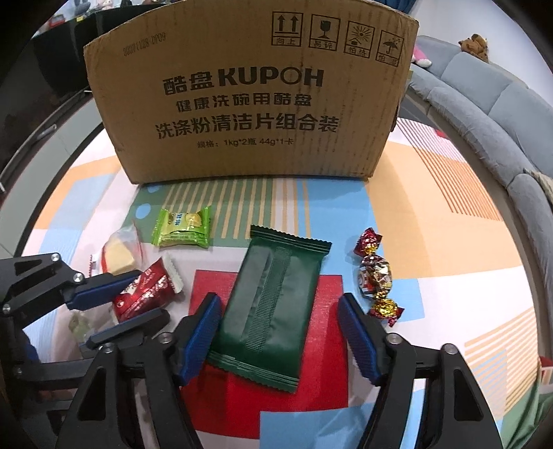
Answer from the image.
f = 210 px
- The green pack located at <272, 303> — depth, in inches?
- Approximately 4.5 in.
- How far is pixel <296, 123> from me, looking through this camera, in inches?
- Its depth is about 5.3 in.
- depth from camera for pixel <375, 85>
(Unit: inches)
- 4.1 in or so.
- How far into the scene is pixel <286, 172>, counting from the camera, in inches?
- The camera is 6.8 in from pixel <286, 172>.
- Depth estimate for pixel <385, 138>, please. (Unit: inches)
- Roughly 5.5 in from the viewpoint.
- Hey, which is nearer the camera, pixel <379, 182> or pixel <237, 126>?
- Closer: pixel <237, 126>
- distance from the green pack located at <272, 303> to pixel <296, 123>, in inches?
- I'd say 4.7 in.
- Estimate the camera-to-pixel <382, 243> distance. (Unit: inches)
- Looks like 5.9 in.
